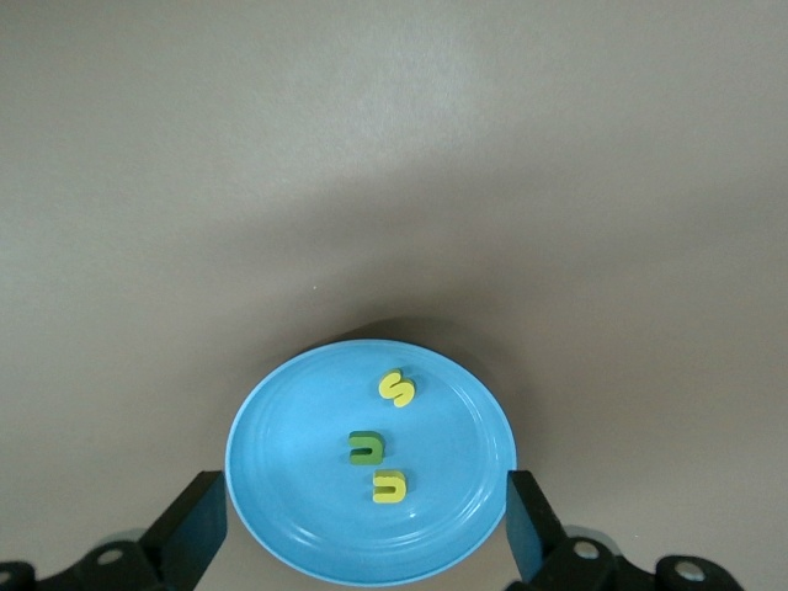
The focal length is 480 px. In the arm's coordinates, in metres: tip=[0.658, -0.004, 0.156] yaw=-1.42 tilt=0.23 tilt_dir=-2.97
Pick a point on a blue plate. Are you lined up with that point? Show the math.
Blue plate: pixel (299, 495)
Going straight down, the gripper lands at: (380, 319)
Offset right in the image: about -0.063 m
Offset up in the image: about -0.132 m
Image right, in the arm's axes = (cos(yaw), sin(yaw)) = (cos(-1.42), sin(-1.42)) = (0.150, -0.989)
Image up, in the arm's axes = (-sin(yaw), cos(yaw)) = (0.989, 0.150)
Move = offset right * image right + offset up * image up = -0.063 * (0.150, -0.989) + (-0.132) * (0.989, 0.150) = (-0.140, 0.043) m
Goal = tip + move = (0.658, -0.004) + (-0.140, 0.043) = (0.518, 0.039) m
Length of the move = sqrt((-0.140)^2 + 0.043^2) = 0.146 m
Lined up (within 0.02 m)? 0.146 >= 0.02, so no
